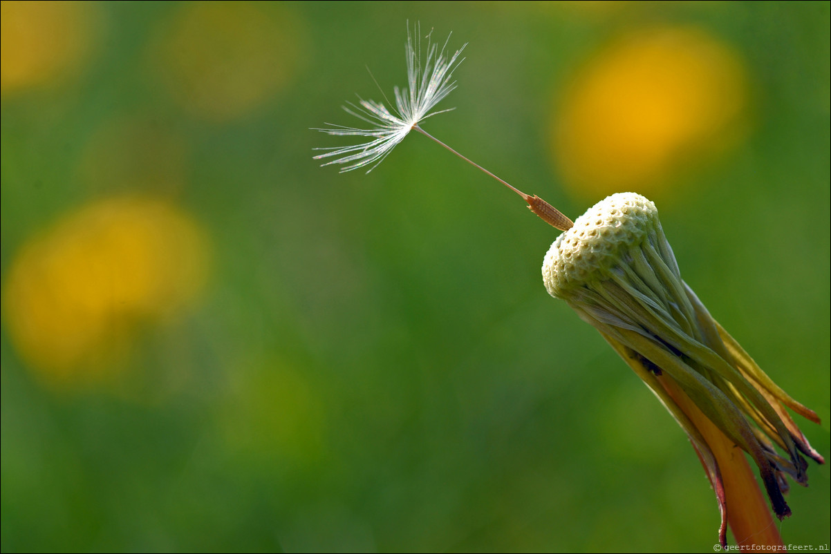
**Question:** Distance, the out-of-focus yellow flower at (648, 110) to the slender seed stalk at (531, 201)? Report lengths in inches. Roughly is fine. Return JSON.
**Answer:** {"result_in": 4}

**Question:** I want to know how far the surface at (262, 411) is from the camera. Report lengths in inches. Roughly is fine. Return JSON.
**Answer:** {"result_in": 6}

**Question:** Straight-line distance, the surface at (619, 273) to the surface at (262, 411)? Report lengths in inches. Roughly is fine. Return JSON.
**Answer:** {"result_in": 4}

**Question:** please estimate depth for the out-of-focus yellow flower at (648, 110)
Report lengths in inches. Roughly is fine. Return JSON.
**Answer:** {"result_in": 7}

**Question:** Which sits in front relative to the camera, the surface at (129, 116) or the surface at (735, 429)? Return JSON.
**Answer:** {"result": "surface at (735, 429)"}

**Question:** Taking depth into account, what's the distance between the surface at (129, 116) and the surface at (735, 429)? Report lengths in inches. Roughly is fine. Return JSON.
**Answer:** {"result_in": 6}

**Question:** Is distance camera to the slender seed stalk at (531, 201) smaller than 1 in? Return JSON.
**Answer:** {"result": false}

